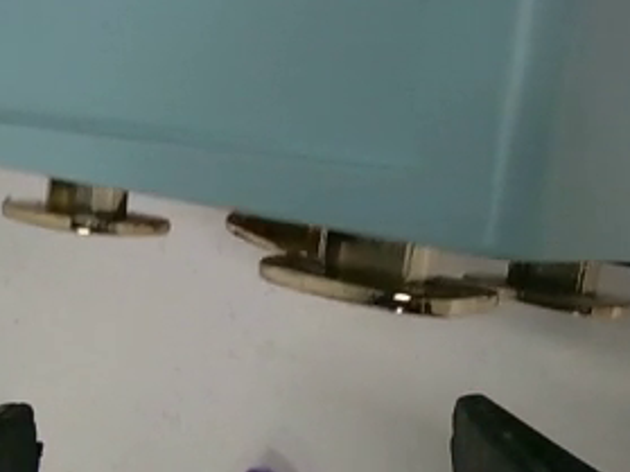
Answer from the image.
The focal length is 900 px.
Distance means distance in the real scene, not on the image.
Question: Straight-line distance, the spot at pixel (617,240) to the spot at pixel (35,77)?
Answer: about 0.098 m

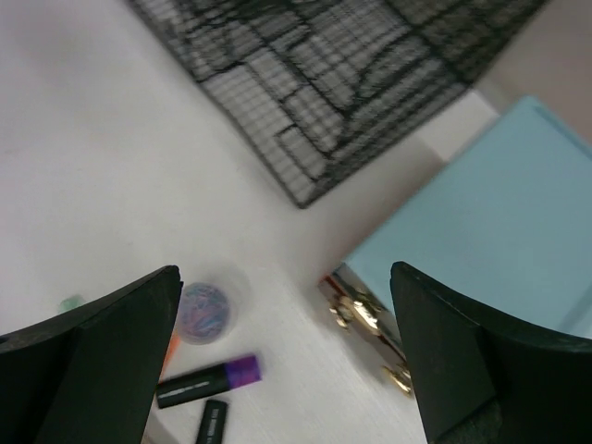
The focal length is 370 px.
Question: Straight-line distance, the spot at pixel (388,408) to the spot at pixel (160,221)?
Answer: about 0.319 m

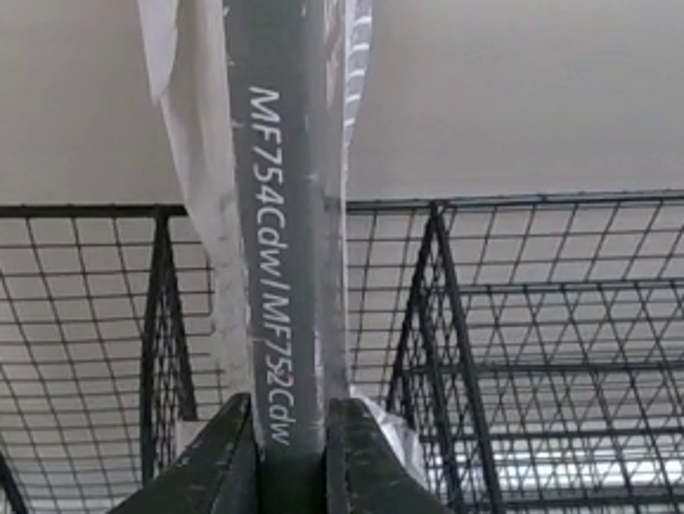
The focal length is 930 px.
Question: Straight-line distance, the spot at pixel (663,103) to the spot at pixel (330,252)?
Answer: about 0.258 m

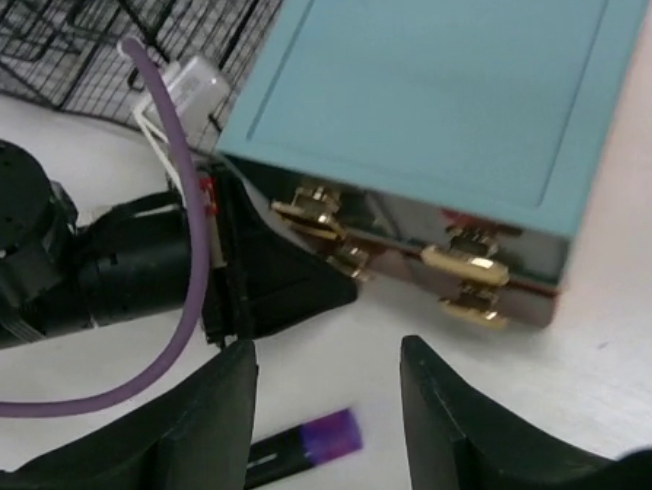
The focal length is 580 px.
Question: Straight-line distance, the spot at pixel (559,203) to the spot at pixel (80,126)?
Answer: about 0.439 m

